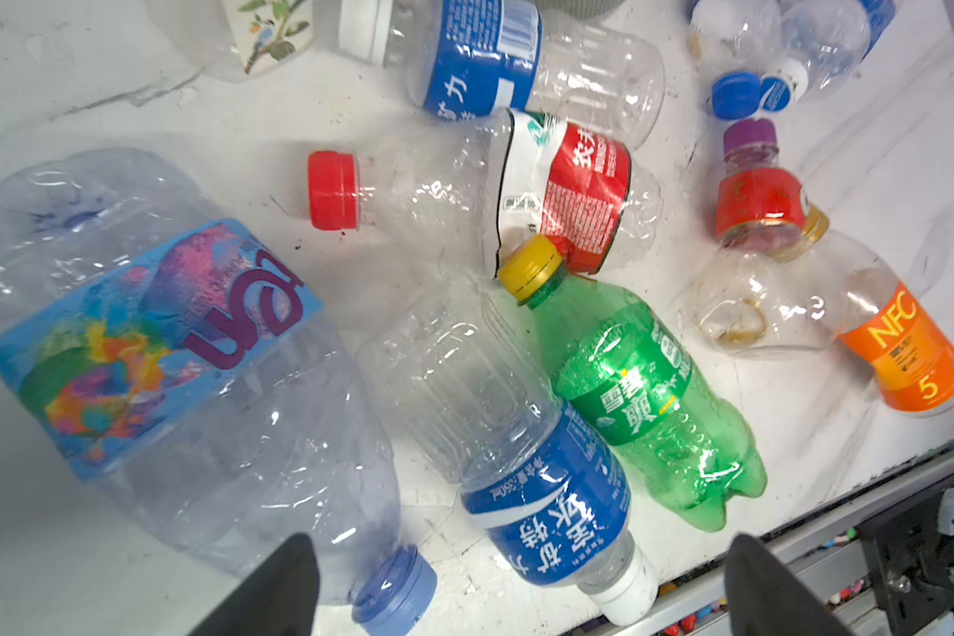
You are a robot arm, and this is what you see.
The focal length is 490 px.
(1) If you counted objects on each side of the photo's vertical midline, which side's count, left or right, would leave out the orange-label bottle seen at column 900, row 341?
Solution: left
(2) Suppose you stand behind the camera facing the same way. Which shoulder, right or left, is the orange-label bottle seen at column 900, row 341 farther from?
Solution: left
